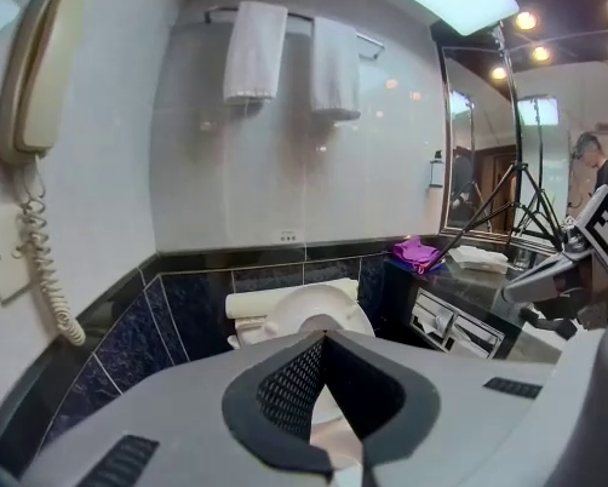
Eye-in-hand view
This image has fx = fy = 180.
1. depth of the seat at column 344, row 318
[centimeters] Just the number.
45
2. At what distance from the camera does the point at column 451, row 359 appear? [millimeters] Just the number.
56
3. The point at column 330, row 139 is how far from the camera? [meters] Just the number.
0.53
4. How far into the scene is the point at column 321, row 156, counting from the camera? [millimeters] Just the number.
543
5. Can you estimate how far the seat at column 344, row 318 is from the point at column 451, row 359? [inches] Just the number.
16
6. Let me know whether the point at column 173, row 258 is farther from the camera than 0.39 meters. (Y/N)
Y.
